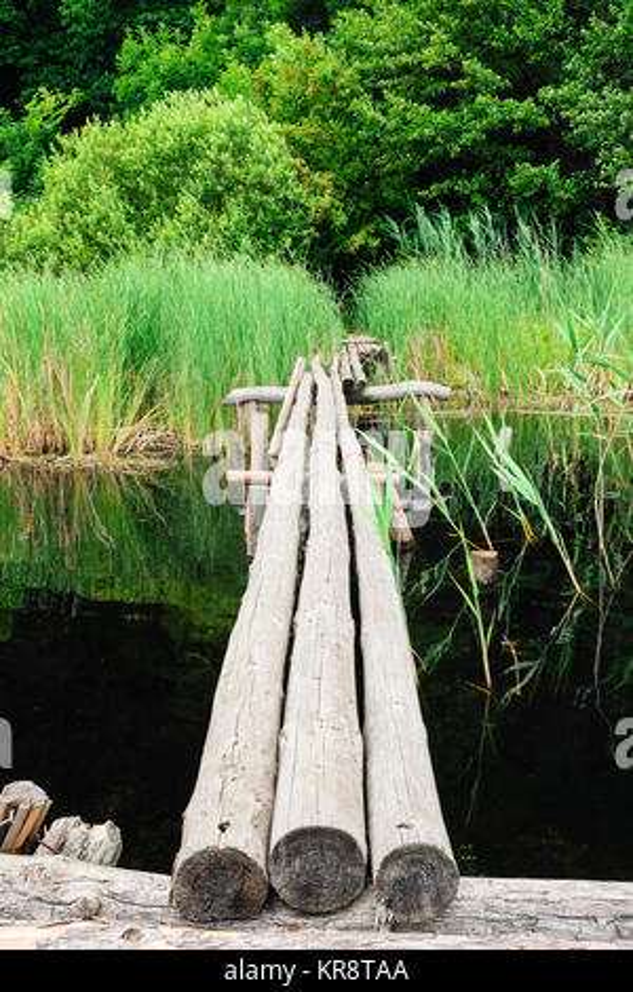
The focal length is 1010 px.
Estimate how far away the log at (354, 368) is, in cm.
824.6
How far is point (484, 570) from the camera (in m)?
4.756
